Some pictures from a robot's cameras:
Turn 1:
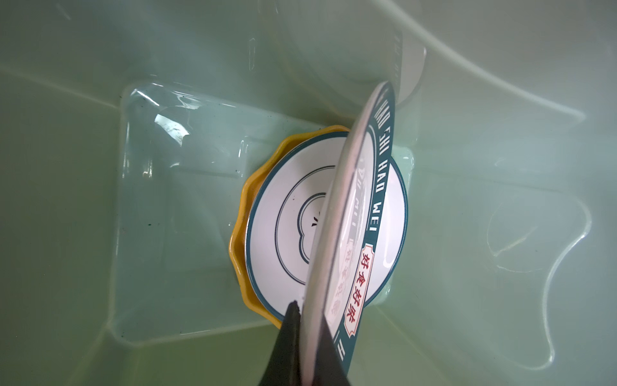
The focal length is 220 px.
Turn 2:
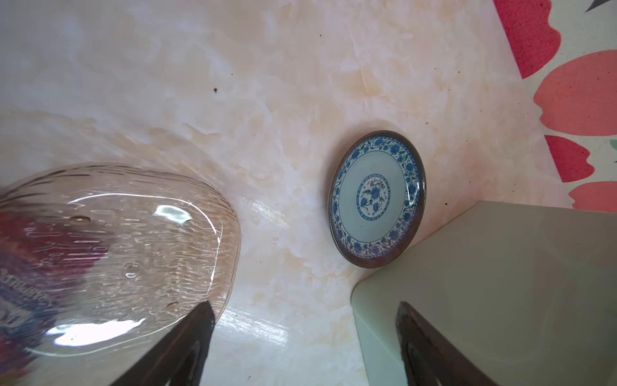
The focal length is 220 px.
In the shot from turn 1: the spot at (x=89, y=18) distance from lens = 0.09 metres
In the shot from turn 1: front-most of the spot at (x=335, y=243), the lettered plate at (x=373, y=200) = the spot at (x=335, y=243)
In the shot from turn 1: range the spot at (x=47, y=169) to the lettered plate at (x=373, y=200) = 0.18 metres
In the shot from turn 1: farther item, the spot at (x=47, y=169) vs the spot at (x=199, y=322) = the spot at (x=199, y=322)
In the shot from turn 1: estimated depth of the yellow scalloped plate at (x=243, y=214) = 0.17 metres
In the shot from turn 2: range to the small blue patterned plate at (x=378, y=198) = 0.27 metres
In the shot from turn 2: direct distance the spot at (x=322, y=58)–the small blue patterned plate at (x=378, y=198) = 0.16 metres
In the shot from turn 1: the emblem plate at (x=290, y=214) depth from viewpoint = 0.19 metres
